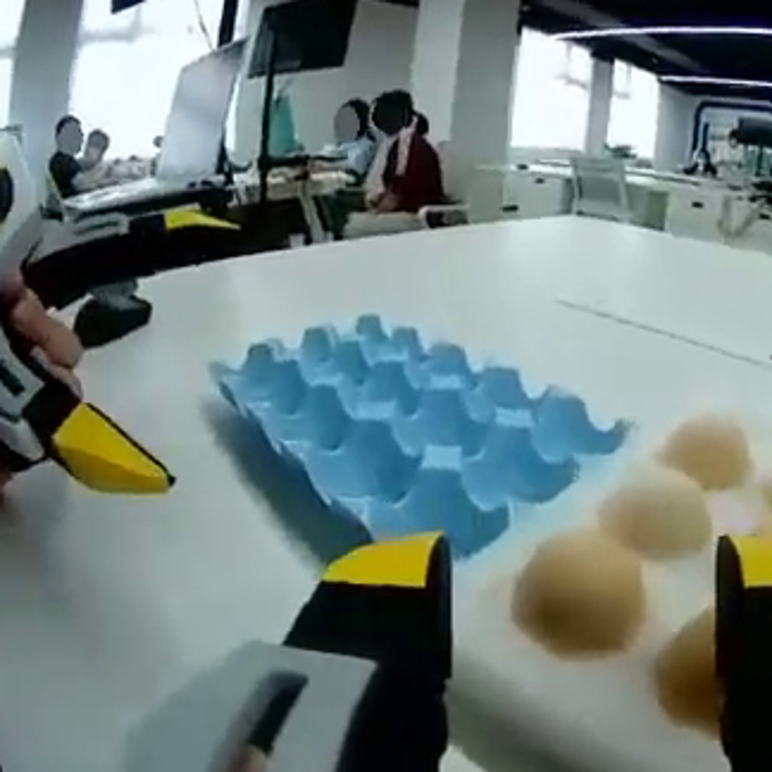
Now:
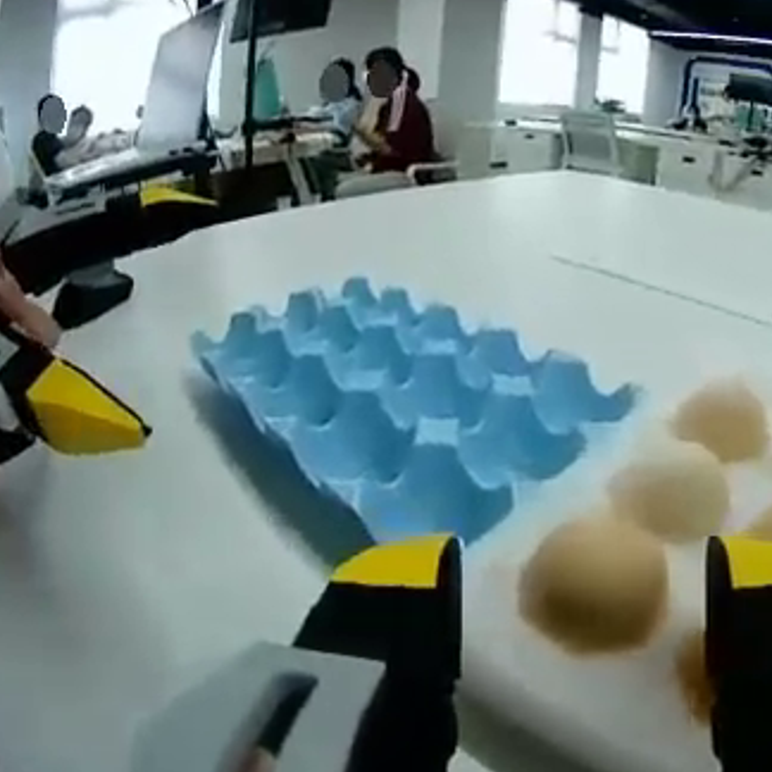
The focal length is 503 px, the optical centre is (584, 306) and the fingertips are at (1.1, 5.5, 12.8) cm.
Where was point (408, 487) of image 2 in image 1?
[413, 507]
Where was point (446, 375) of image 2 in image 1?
[452, 407]
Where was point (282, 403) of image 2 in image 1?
[297, 429]
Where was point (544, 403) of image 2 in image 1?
[542, 435]
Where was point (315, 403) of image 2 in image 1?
[328, 430]
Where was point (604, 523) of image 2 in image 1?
[591, 540]
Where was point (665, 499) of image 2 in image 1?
[649, 520]
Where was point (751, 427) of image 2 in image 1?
[734, 458]
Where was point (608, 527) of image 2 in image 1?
[594, 543]
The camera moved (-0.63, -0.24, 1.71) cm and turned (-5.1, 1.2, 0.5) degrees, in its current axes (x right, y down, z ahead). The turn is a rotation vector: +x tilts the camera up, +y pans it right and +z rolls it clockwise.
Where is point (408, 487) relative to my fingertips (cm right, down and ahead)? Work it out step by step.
Match in image 1: (413, 507)
Lens distortion: too large to triangulate
Depth ≈ 17.5 cm
Right of the camera ≈ -6.7 cm
Down from the camera ≈ 6.9 cm
From the fingertips = (right, down, depth) − fingertips = (-6.7, 6.9, 17.5) − (1.1, 5.5, 12.8) = (-7.8, 1.4, 4.7) cm
Would closing now pinch that exact spot? no
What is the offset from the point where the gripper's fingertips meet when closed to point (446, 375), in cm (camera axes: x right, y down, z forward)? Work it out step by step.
Match in image 1: (452, 407)
Lens distortion: too large to triangulate
Depth ≈ 24.3 cm
Right of the camera ≈ -6.9 cm
Down from the camera ≈ 3.4 cm
From the fingertips = (right, down, depth) − fingertips = (-6.9, 3.4, 24.3) − (1.1, 5.5, 12.8) = (-8.0, -2.1, 11.5) cm
Would closing now pinch that exact spot? no
